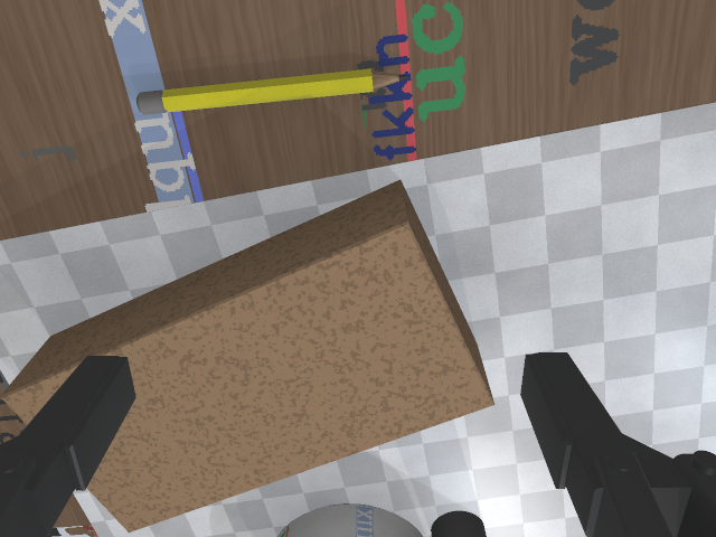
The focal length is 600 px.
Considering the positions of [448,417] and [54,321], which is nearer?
[448,417]

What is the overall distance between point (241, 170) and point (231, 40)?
0.046 metres

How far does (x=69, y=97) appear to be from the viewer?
213 millimetres

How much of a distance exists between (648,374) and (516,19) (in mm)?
165

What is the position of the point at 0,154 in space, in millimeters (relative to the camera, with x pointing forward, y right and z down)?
(223, -134, -42)

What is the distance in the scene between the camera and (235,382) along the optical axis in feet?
0.714

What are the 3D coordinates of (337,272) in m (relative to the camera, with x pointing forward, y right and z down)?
(0.196, -0.007, 0.001)

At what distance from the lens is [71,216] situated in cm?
23.4

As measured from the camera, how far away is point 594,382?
26.8 cm

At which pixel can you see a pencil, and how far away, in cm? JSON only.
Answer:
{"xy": [264, 91], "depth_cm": 20.4}

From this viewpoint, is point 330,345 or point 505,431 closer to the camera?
point 330,345

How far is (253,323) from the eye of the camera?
0.206 m

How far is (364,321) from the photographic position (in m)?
0.205

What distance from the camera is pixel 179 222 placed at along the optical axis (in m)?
0.234

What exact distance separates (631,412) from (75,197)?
0.257m

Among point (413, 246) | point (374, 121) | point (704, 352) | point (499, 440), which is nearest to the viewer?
point (413, 246)

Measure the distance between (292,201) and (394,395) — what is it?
83 mm

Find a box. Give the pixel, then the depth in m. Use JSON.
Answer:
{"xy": [274, 361], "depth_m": 0.213}

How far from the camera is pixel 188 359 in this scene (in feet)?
0.700
